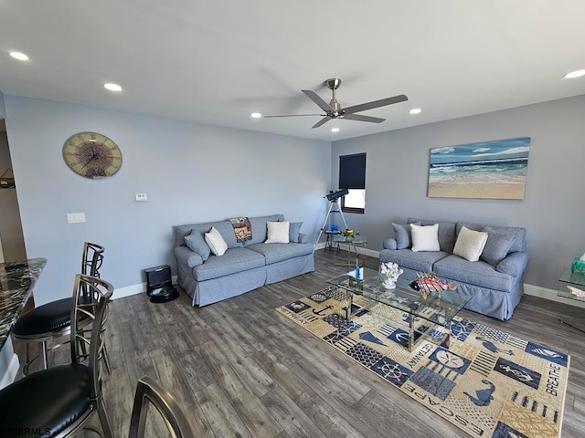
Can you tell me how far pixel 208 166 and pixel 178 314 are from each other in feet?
7.51

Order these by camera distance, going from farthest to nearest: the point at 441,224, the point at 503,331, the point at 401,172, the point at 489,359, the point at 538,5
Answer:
the point at 401,172
the point at 441,224
the point at 503,331
the point at 489,359
the point at 538,5

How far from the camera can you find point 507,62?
6.87 ft

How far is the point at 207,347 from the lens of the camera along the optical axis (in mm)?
2371

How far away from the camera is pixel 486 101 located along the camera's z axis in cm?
306

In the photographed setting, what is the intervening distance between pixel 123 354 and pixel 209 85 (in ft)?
8.82

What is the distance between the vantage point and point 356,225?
549 cm

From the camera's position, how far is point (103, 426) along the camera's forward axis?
47.9 inches

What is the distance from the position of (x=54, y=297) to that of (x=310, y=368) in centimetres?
322

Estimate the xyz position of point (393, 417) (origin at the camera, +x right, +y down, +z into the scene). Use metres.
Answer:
(0.67, 1.32, 1.65)

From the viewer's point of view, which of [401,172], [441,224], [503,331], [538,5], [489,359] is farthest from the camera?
[401,172]

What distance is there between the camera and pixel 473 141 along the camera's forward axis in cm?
370

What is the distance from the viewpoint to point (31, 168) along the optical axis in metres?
2.80

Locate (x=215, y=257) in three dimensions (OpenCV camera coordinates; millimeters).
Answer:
(-1086, 546, 3484)

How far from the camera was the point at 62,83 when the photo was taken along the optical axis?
2.39m

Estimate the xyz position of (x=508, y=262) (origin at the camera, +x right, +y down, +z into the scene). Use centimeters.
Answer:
(248, 50, 285)

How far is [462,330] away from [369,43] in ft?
9.32

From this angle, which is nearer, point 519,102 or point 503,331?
point 503,331

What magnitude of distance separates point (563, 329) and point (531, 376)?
1.13 meters

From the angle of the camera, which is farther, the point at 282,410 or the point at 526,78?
the point at 526,78

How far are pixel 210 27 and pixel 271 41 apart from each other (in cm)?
42

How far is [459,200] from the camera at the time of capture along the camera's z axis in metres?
3.94
